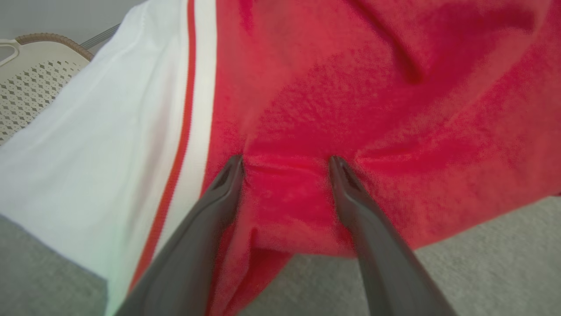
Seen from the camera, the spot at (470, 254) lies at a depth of 9 cm.
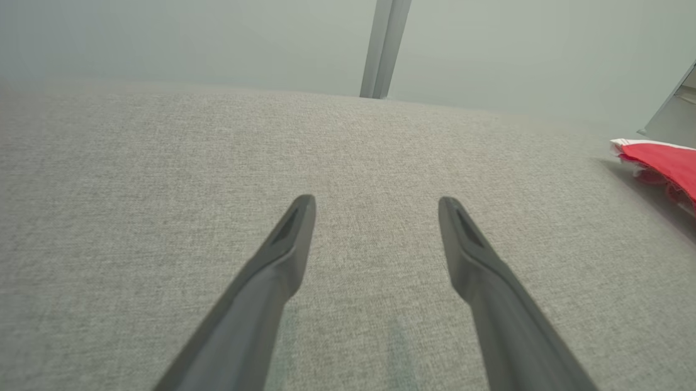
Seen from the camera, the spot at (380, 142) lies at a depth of 26 cm.
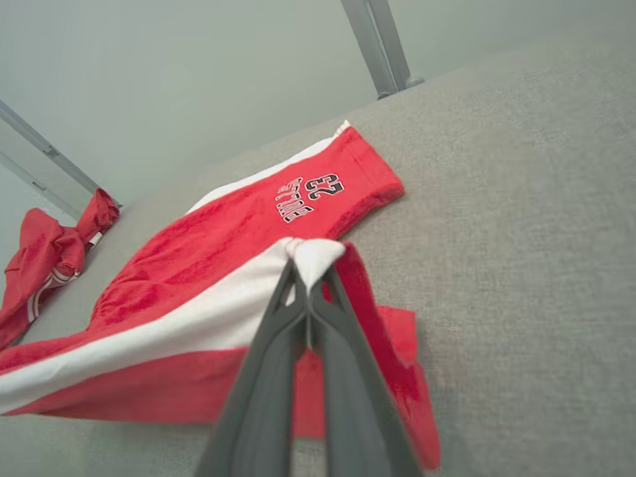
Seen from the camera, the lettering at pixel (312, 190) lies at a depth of 30 cm.
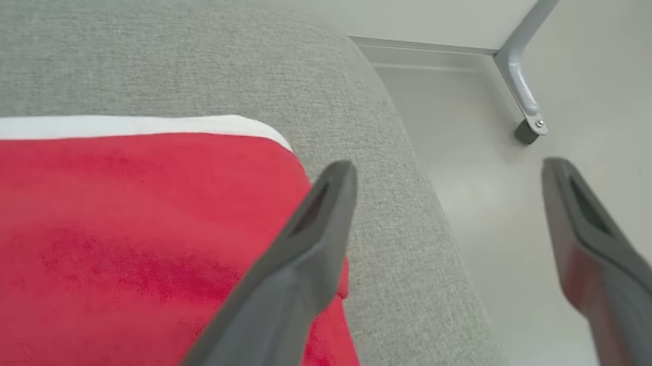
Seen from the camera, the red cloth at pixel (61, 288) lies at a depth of 16 cm.
